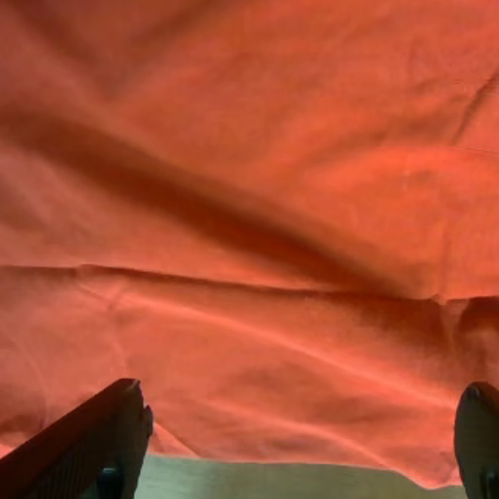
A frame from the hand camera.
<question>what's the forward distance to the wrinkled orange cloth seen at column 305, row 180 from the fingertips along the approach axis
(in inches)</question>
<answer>4.8 inches</answer>
